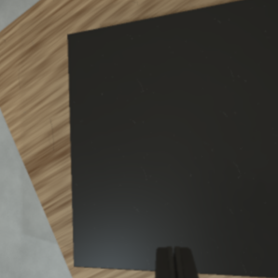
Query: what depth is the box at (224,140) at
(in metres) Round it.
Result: It's roughly 0.22 metres from the lens.
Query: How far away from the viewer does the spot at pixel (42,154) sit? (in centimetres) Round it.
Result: Maybe 30 centimetres.
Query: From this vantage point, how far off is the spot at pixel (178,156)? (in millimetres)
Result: Close to 224 millimetres.
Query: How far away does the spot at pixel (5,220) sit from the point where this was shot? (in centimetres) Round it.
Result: 31 centimetres from the camera.
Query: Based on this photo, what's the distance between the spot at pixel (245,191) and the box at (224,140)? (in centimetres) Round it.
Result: The distance is about 4 centimetres.
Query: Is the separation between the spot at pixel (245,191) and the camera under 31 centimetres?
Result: Yes
